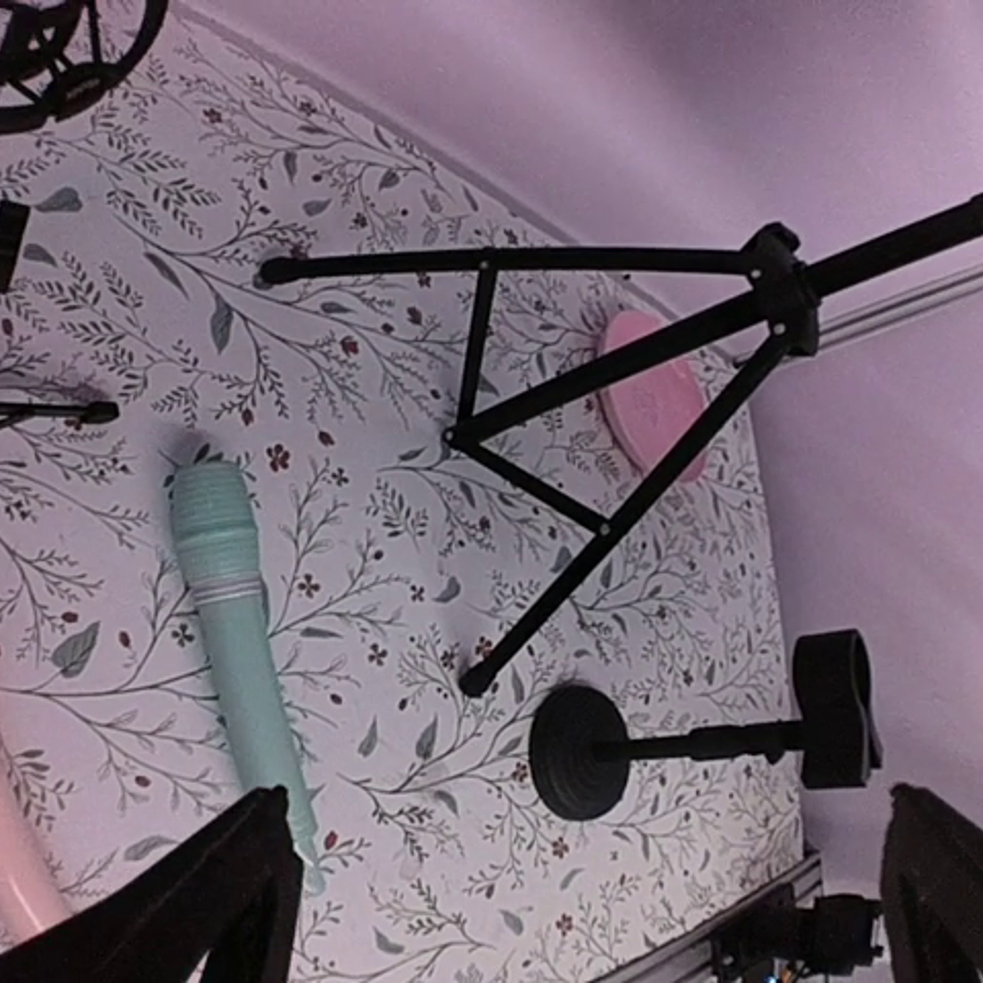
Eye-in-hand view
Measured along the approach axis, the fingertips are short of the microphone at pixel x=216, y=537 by 20.9cm.
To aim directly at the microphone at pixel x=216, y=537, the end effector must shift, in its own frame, down.
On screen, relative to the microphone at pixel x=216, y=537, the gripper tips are lower.
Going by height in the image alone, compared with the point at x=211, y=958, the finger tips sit higher.
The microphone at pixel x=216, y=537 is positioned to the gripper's left.
